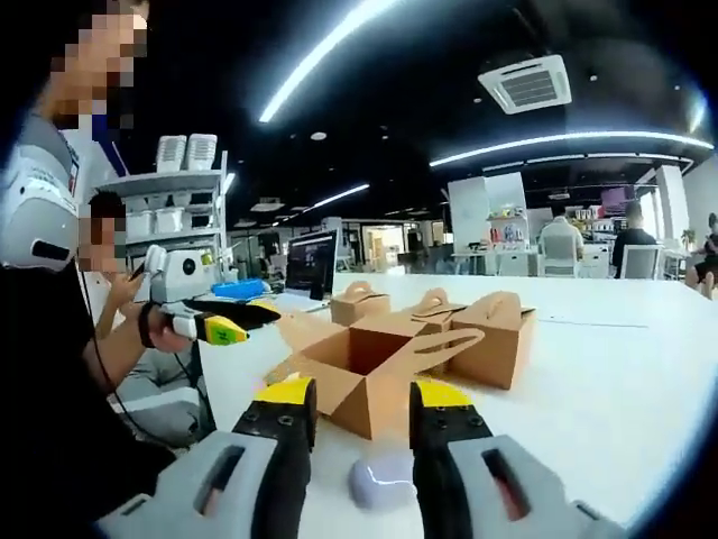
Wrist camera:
I'd like the distance from the camera to the spot at pixel [511, 212]. No need to be exact.

3.3 m

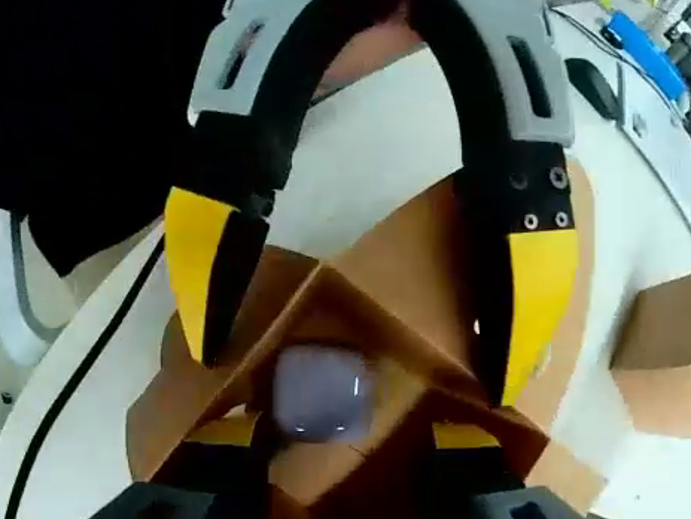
I'd like the distance from the camera to the spot at pixel [343, 123]. No need to be exact.

0.2 m

